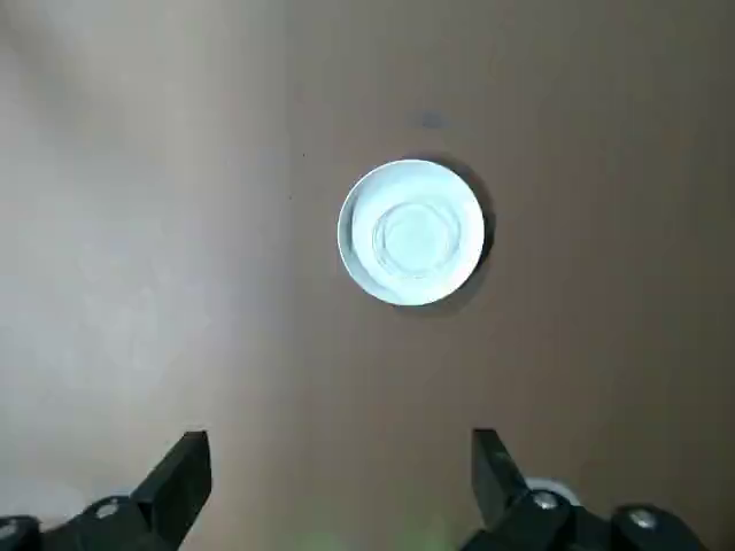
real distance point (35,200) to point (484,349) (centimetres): 63.9
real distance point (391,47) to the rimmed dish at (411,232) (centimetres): 22.5
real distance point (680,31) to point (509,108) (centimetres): 20.6
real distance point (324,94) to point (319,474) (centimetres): 52.9
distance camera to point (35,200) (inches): 23.4
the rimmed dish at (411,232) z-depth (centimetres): 57.4
